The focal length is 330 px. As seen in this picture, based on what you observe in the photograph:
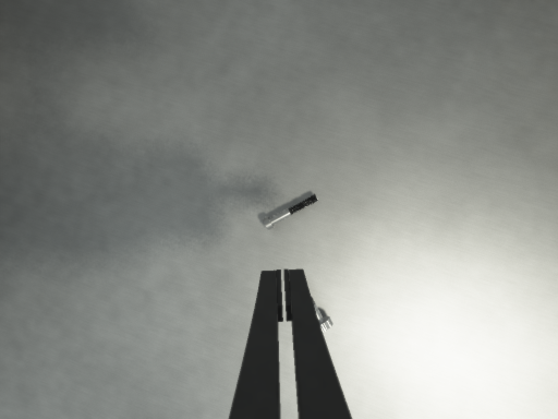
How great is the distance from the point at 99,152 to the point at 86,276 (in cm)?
9.0

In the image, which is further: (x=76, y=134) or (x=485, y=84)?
(x=76, y=134)

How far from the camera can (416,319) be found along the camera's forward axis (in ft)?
0.70

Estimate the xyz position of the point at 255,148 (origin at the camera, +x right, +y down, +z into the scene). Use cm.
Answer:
(-1.6, -4.2, 22.8)

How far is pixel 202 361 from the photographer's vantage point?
0.729ft

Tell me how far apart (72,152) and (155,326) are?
0.459 ft

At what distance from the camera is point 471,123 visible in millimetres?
218

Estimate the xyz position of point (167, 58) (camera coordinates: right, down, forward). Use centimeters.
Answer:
(-8.1, -11.0, 23.6)

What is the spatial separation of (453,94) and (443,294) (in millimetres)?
134

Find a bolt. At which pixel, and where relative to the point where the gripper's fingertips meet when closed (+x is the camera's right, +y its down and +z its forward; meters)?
[288,212], offset (0.005, -0.025, 0.083)

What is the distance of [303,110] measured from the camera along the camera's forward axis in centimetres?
22.7

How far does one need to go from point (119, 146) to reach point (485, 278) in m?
0.27

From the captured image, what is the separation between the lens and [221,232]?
22.6 centimetres

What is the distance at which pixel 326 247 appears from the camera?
220 millimetres

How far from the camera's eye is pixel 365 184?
0.22 m

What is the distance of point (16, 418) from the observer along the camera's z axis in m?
0.23

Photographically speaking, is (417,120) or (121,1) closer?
(417,120)
